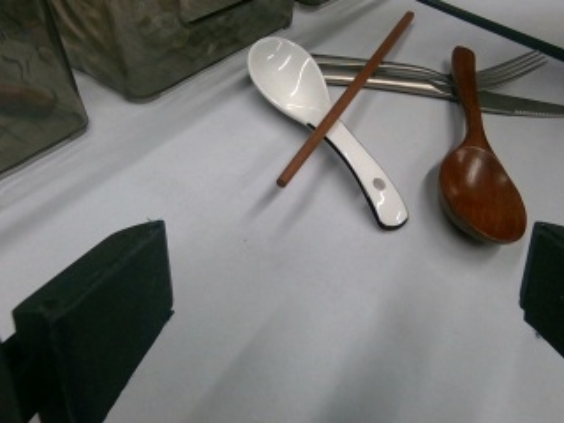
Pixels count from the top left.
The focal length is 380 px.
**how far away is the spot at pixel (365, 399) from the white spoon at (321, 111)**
The real-world distance between the white spoon at (321, 111) and the spot at pixel (365, 399) is approximately 14.1 cm.

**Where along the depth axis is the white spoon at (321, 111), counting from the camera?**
In camera coordinates, the white spoon at (321, 111) has a depth of 20.5 cm.

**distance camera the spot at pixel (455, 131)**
Along the camera's viewing axis, the spot at pixel (455, 131) is 22.1 cm out.

